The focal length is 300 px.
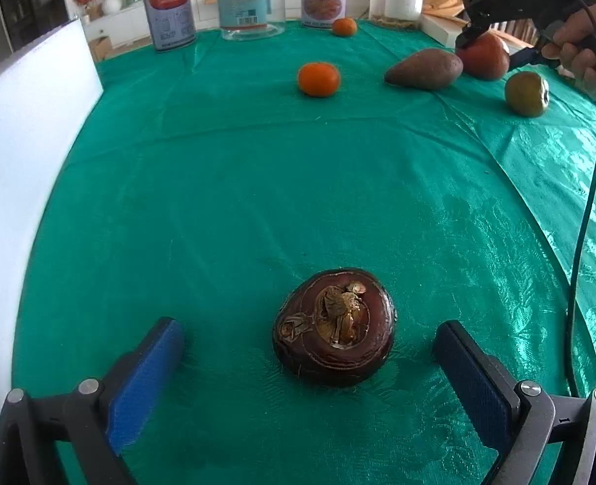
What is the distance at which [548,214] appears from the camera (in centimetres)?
14.5

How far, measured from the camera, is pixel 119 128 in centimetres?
20.8

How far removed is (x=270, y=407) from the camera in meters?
0.097

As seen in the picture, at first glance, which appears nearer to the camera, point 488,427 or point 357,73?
point 488,427

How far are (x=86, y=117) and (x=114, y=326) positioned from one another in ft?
0.766

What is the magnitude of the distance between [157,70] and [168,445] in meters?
0.348

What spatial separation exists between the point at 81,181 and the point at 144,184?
6.2 cm

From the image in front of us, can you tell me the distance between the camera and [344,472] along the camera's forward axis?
0.082 meters

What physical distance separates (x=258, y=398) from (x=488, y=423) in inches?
3.07

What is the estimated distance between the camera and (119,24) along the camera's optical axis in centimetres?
173.3

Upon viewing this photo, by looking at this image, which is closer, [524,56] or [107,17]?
[524,56]

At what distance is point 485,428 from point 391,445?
36mm

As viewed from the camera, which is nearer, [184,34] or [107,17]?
[184,34]

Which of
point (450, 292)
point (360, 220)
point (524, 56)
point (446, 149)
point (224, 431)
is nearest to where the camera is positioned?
point (224, 431)

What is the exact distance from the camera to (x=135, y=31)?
72.08 inches

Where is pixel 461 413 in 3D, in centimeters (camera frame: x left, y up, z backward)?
(-6.2, -6.6, -9.0)

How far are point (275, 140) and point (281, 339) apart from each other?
5.12 inches

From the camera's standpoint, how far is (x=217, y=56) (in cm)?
28.6

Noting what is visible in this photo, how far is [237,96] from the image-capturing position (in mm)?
222

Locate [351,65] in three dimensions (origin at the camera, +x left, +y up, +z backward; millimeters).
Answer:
(-52, 173, -257)

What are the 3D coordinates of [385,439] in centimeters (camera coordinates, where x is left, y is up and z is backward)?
(-3.1, -7.0, -8.8)

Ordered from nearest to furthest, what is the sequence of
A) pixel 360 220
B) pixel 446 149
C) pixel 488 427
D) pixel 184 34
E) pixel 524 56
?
pixel 488 427 < pixel 360 220 < pixel 446 149 < pixel 524 56 < pixel 184 34

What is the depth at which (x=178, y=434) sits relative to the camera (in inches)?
3.54
